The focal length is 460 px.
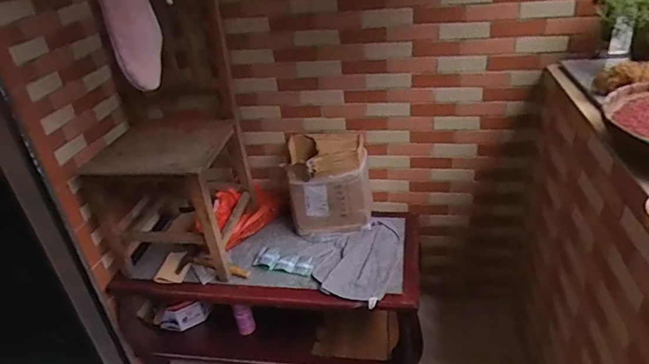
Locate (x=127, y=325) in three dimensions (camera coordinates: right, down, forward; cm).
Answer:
(-72.3, 52.7, 167.3)

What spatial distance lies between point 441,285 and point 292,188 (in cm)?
81.3

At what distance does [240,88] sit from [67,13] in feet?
1.77

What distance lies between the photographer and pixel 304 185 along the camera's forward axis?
1.54 m

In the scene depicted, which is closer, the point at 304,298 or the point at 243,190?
the point at 304,298

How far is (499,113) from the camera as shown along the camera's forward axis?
1.53m

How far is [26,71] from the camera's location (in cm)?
124.0

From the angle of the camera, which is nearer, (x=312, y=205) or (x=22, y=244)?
(x=22, y=244)

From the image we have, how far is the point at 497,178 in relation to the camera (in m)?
1.64

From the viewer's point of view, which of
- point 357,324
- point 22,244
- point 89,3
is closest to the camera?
point 22,244

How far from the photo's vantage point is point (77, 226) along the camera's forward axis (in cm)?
145.7

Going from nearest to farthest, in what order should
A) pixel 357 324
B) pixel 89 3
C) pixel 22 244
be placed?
pixel 22 244
pixel 89 3
pixel 357 324

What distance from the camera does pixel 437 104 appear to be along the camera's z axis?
1.54 metres

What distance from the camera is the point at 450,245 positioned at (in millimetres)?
1845

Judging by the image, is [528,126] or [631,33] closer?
[631,33]

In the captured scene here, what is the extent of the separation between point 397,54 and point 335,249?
2.197 feet

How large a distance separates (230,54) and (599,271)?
3.844ft

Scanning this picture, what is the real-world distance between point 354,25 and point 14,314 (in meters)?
1.33

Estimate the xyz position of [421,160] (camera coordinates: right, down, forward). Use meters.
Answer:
(0.352, -0.078, 1.658)

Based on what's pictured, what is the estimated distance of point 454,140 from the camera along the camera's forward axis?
63.17 inches

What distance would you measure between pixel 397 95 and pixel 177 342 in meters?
1.23

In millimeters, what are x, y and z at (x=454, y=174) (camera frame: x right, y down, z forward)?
(472, -27, 1661)

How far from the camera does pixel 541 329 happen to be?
1.38 m
